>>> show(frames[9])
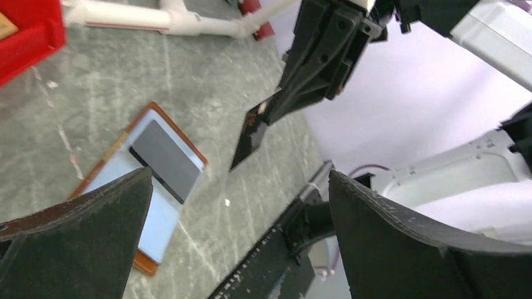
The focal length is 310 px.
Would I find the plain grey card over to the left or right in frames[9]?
Left
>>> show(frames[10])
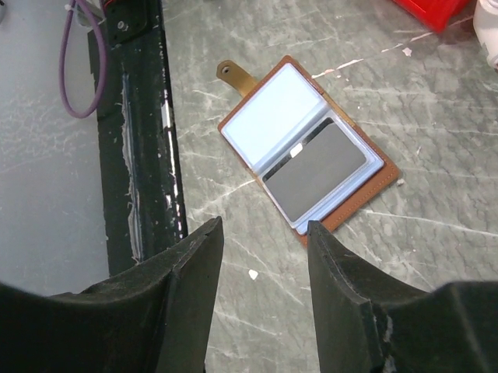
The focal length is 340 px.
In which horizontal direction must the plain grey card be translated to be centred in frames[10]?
Left
